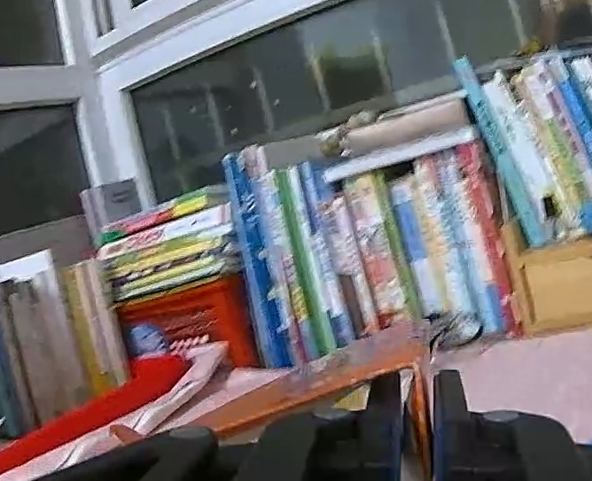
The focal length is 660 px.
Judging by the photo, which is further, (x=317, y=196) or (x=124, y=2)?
(x=124, y=2)

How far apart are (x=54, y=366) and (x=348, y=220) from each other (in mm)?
447

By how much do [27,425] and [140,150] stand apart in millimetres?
653

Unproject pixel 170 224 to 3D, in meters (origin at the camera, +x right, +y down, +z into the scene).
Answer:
(-0.182, -0.022, 0.947)

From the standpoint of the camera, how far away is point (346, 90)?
1.12 m

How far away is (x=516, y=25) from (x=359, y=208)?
15.91 inches

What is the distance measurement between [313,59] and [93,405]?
2.254ft

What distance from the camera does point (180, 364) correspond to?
91.4 cm

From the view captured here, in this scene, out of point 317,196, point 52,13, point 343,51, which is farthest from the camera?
point 52,13

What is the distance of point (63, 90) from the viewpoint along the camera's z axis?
119.6cm

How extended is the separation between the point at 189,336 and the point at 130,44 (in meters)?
0.59

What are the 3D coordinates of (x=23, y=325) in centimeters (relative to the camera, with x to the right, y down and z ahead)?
(-36.1, 11.0, 81.3)

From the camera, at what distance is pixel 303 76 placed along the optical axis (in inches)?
45.22

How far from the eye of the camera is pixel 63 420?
0.73m

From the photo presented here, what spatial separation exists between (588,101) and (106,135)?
0.91m

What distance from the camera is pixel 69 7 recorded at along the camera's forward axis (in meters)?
1.22

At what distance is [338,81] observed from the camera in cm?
112.2

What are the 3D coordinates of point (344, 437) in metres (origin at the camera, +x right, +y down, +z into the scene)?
(0.007, 0.030, 0.099)

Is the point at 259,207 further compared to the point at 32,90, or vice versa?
the point at 32,90

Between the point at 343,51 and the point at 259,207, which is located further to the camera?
the point at 343,51

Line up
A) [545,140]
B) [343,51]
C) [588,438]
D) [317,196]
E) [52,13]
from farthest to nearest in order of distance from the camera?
[52,13], [343,51], [317,196], [545,140], [588,438]

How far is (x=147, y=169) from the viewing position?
1.28m

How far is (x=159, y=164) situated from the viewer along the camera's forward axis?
130.0 centimetres
